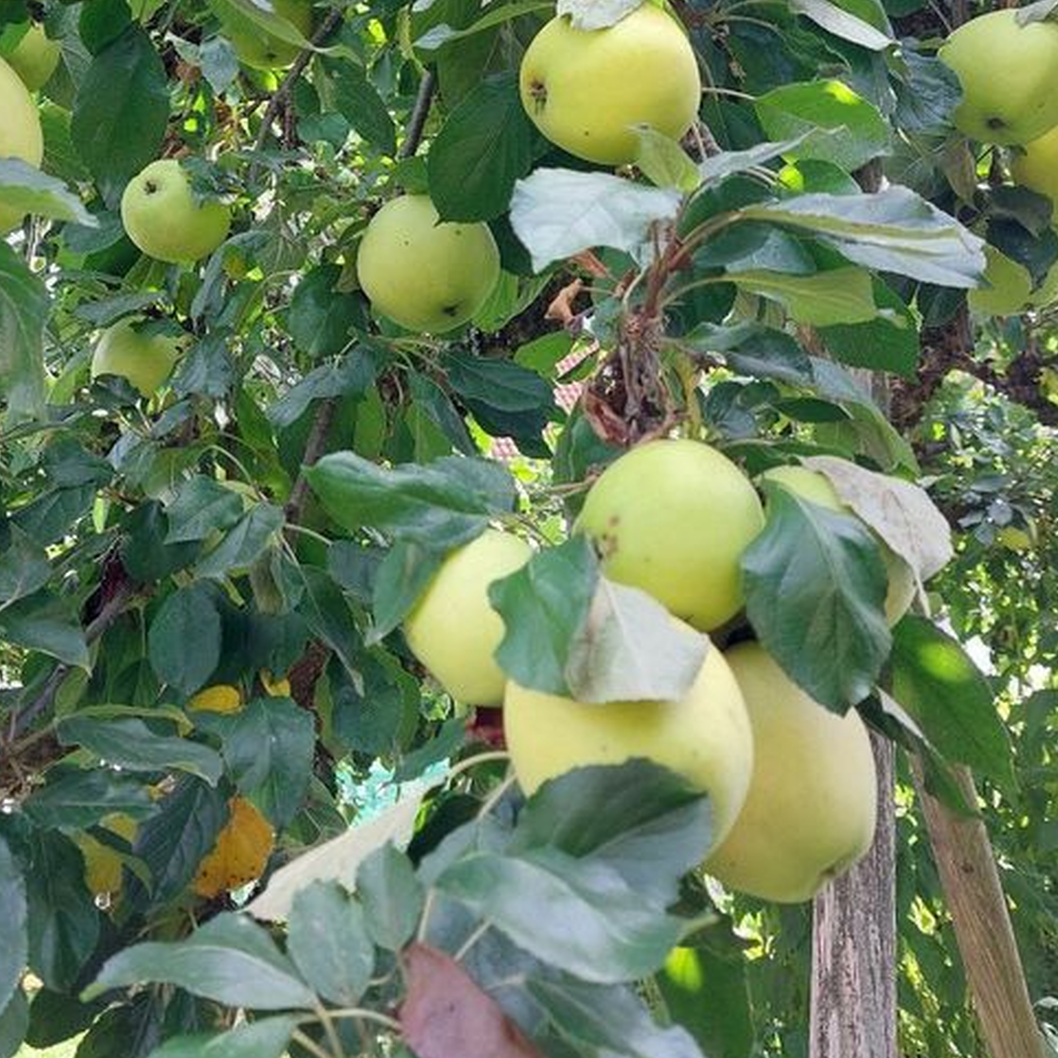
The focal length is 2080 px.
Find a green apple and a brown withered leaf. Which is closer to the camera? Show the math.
Green apple: at (795, 789), depth ≈ 62.4 cm
Brown withered leaf: at (475, 1039), depth ≈ 50.6 cm
Depths: 50.6 < 62.4
Closer: brown withered leaf
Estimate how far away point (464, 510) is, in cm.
64.0
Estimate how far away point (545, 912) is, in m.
0.50
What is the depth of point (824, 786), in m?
0.62
